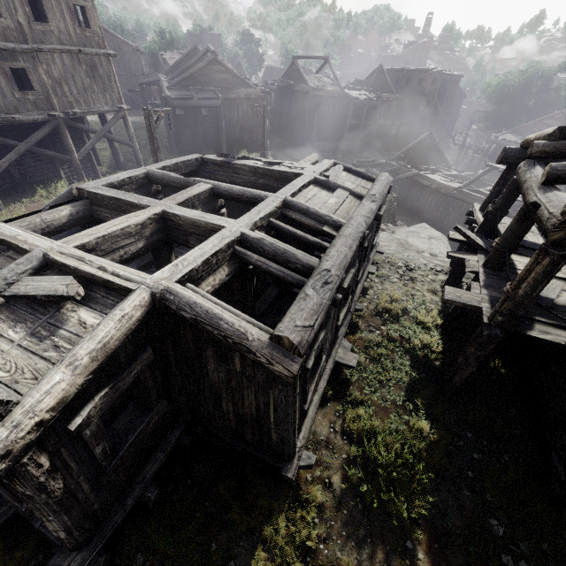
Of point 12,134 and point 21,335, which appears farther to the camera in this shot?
point 12,134

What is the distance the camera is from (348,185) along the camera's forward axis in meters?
9.13

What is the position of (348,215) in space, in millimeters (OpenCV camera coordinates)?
(1841, -1890, 7906)

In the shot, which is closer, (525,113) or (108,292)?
(108,292)

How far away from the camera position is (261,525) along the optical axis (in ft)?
15.9

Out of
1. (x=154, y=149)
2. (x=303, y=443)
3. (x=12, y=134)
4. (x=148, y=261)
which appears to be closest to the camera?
(x=303, y=443)

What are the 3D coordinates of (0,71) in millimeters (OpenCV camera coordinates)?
(-13104, -9823, 13125)

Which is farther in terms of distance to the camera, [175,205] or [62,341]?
[175,205]

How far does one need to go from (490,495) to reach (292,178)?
938cm

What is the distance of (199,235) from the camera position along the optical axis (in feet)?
21.1

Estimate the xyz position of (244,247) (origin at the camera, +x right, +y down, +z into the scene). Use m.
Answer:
(-0.80, -0.74, 5.88)

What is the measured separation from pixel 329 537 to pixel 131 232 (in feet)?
22.3

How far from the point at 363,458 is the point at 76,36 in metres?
23.7

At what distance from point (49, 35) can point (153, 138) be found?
29.7ft

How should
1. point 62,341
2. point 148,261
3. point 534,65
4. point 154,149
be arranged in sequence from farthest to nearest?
point 534,65, point 154,149, point 148,261, point 62,341

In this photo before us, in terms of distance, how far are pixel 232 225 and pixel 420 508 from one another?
634 centimetres

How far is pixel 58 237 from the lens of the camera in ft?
37.5

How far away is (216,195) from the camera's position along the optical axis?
808cm

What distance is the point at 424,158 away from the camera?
3272 centimetres

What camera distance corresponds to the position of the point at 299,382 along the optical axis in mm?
4422

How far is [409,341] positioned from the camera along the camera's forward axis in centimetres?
841

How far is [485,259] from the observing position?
7383mm

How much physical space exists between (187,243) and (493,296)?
714 cm
